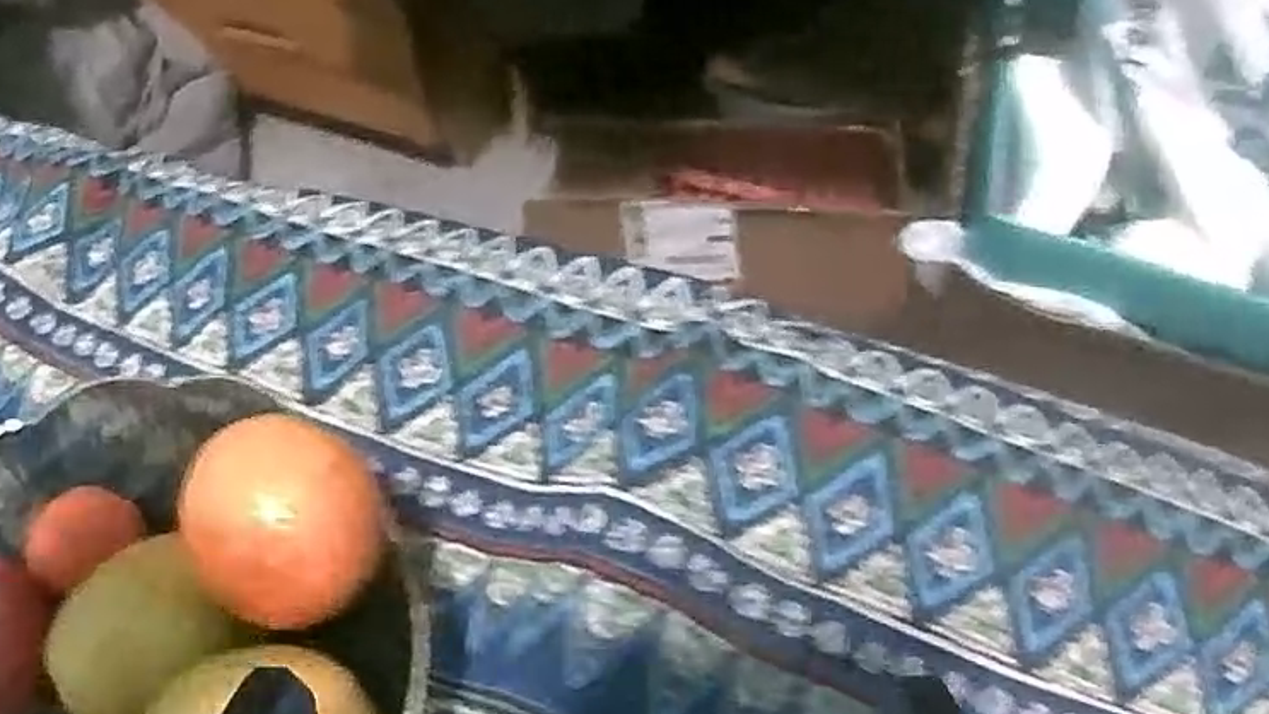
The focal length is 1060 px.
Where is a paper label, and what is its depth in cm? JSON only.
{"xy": [685, 238], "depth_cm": 71.5}
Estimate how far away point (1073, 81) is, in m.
0.50
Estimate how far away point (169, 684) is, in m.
0.30
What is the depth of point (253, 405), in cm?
40.2
